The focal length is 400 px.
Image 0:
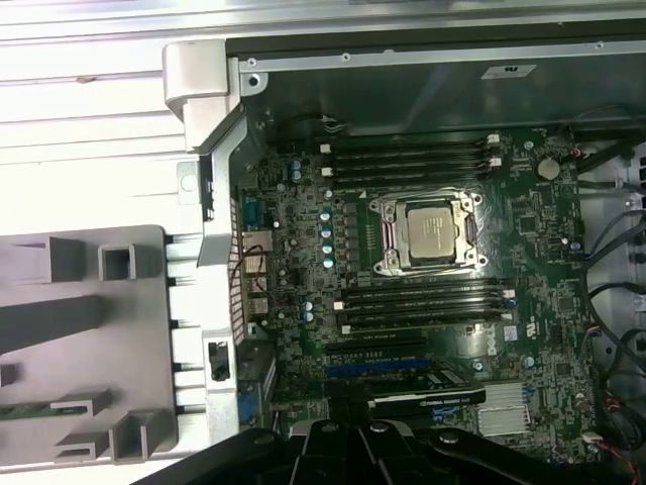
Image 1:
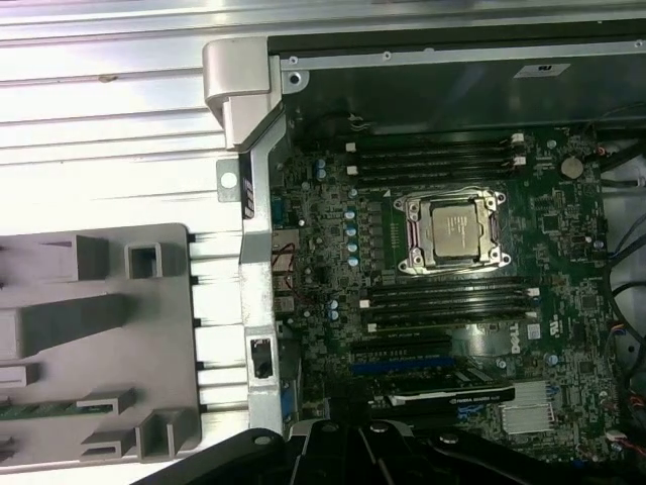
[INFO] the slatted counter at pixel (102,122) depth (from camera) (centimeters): 37.7
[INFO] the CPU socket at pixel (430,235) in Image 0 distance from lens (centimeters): 35.2
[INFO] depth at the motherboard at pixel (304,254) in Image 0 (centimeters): 35.7
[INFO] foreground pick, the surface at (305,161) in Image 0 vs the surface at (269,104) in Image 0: surface at (269,104) in Image 0
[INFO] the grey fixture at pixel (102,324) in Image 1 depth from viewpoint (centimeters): 33.0
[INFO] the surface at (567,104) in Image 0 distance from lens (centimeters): 31.1
